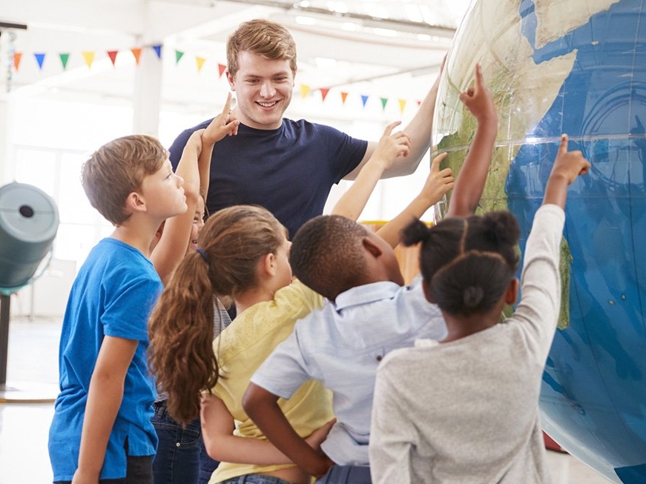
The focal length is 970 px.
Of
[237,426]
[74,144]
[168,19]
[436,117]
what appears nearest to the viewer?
[237,426]

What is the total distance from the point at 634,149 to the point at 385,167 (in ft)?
1.87

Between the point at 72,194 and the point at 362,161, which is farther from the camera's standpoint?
the point at 72,194

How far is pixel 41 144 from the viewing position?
56.0 feet

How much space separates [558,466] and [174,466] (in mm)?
3543

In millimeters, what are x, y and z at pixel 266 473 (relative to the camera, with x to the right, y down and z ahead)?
(-105, 431, 1794)

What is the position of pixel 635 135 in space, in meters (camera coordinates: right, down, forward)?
(0.59, -0.20, 1.83)

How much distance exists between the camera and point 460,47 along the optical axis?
2.27 metres

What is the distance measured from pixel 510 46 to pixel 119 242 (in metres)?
0.97

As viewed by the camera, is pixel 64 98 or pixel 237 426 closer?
pixel 237 426

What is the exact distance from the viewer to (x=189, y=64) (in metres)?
15.7

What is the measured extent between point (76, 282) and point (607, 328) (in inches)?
46.5

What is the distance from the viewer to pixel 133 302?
6.77ft

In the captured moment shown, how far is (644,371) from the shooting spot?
1.93m

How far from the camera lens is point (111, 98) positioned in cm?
1749

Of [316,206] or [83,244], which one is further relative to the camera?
[83,244]

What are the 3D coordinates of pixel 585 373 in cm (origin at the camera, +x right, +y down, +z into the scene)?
(55, 28, 202)

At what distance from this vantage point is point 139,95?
1077cm

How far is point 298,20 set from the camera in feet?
37.2

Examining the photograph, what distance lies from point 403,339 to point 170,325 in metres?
0.46

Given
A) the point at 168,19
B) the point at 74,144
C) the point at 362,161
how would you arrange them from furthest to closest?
the point at 74,144 > the point at 168,19 > the point at 362,161

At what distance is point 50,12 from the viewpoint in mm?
10416

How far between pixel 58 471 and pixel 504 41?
1.39m
